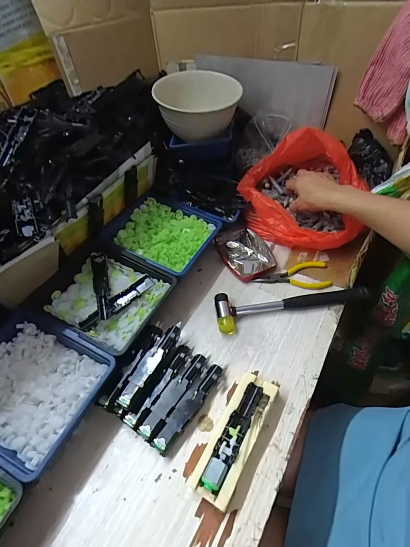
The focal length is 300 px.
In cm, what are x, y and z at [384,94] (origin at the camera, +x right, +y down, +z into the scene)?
(29.5, -29.3, 48.7)

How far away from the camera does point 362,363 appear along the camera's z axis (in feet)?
2.683

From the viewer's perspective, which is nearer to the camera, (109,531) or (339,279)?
(109,531)

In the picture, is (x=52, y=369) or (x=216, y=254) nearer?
(x=52, y=369)

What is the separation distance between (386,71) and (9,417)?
0.718 m

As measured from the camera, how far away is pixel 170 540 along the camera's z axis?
297mm

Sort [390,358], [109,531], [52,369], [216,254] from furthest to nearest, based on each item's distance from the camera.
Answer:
[390,358], [216,254], [52,369], [109,531]

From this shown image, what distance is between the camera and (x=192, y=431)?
360 millimetres

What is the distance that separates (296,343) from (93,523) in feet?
1.034

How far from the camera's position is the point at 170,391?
0.376 meters

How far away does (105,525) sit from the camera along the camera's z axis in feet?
1.013

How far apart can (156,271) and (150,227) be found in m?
0.107

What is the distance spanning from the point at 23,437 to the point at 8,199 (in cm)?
29.6

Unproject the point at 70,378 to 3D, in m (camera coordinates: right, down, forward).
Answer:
(-0.170, 0.133, 0.376)

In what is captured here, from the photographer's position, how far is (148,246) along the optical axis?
0.509 metres

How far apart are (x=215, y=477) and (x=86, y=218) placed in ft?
1.251

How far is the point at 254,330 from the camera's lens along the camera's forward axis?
0.443m

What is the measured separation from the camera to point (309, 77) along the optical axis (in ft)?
1.894

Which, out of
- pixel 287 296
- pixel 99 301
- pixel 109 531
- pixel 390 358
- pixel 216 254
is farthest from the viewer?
pixel 390 358

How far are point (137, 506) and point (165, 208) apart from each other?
43.6cm

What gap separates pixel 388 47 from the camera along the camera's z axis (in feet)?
1.489

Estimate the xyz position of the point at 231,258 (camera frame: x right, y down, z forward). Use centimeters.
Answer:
(4.8, -2.7, 54.1)

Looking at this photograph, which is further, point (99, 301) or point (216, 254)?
point (216, 254)
